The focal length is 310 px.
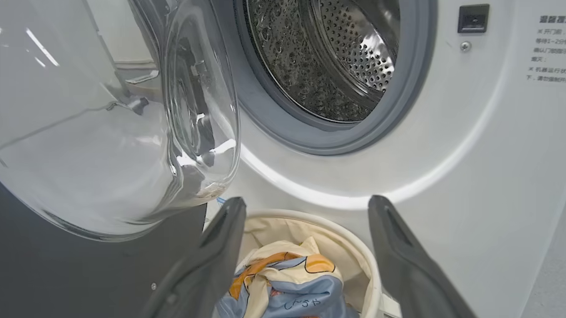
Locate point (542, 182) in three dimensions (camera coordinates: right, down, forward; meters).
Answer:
(0.227, 0.021, 0.249)

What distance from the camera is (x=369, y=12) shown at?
603 millimetres

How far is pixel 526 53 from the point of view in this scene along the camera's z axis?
0.700 ft

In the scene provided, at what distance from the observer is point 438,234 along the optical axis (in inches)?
13.87

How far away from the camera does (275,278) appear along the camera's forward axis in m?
0.381

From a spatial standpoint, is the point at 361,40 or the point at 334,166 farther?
the point at 361,40

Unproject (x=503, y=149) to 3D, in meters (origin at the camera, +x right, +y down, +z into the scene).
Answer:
(0.196, -0.009, 0.258)

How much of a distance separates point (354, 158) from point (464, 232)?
15.9 centimetres

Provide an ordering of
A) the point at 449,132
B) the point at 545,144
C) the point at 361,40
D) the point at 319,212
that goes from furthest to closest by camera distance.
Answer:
the point at 361,40 > the point at 319,212 > the point at 449,132 > the point at 545,144

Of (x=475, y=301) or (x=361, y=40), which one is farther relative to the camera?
(x=361, y=40)

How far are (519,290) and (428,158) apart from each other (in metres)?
0.179

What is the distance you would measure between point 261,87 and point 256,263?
0.879ft

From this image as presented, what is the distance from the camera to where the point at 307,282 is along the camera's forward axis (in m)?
0.378

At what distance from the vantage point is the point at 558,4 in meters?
0.189

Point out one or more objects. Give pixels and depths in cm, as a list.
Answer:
- washing machine (471, 143): 27.8 cm
- steel drum (328, 25): 69.0 cm

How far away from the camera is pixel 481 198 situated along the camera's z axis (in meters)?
0.295

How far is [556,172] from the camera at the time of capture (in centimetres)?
23.8

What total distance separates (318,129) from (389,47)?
286 millimetres
